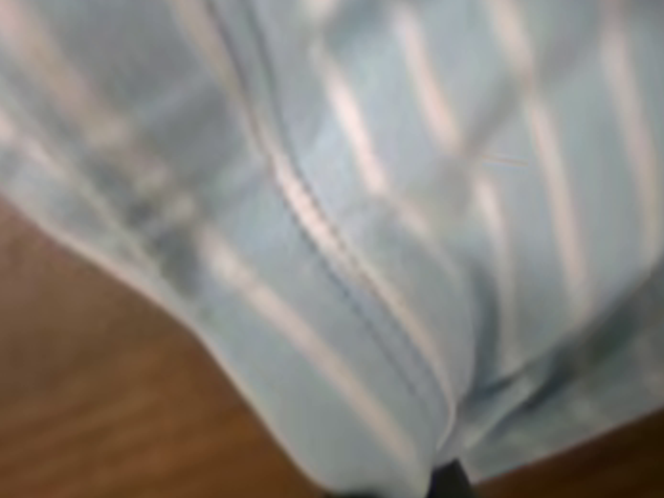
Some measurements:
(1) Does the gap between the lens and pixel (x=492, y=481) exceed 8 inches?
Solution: no
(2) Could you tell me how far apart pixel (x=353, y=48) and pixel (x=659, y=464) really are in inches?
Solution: 3.2 inches
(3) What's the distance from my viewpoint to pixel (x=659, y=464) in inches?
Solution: 3.7 inches
